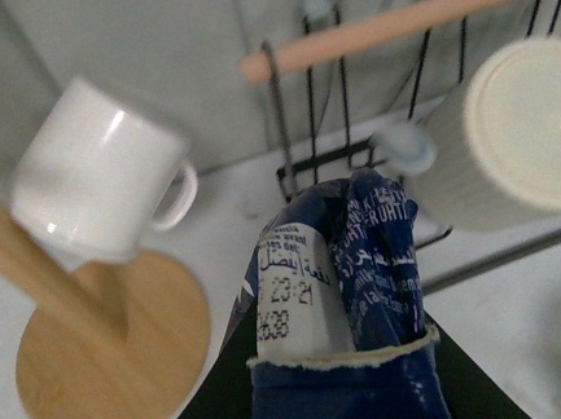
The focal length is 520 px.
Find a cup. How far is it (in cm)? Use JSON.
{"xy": [97, 168], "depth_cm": 22.8}
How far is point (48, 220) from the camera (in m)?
0.225
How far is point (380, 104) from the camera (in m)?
0.390
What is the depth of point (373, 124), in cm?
40.6
